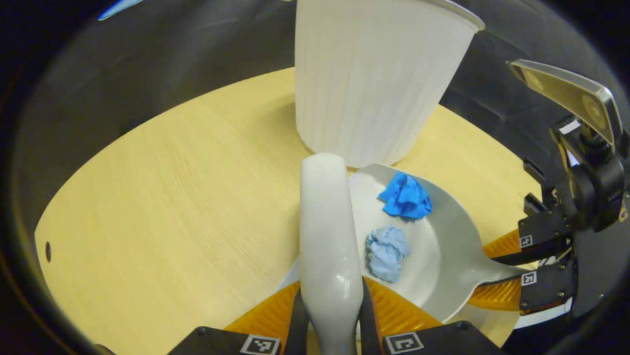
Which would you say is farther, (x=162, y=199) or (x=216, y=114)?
(x=216, y=114)

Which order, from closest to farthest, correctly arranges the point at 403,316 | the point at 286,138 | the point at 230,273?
the point at 403,316, the point at 230,273, the point at 286,138

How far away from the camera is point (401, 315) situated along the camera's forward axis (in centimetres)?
7.9

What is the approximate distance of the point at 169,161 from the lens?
27.2 centimetres

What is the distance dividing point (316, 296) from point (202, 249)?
155 mm

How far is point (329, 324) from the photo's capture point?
0.09m

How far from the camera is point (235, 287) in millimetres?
172

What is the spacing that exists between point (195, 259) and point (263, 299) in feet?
0.28

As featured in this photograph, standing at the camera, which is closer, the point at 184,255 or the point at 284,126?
the point at 184,255

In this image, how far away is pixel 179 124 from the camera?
337 millimetres

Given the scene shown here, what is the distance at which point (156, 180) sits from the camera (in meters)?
0.25

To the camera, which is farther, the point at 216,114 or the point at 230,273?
the point at 216,114

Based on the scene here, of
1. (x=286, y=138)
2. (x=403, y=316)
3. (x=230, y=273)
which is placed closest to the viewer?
(x=403, y=316)

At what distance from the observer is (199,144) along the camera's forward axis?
29.9 cm

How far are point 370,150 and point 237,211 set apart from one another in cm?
17.6

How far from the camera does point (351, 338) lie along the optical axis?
0.289 ft

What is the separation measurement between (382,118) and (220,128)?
10.33 inches

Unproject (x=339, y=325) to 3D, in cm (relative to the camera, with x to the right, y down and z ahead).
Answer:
(1.2, 9.3, 9.0)

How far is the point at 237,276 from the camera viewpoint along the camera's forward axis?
18.0cm

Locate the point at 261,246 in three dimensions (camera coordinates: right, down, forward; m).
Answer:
(-0.057, 0.080, 0.205)

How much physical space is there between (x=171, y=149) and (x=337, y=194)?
30.3cm

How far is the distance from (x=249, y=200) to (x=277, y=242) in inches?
2.63

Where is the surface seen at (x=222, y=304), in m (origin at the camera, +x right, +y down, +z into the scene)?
(-0.094, 0.139, 0.157)
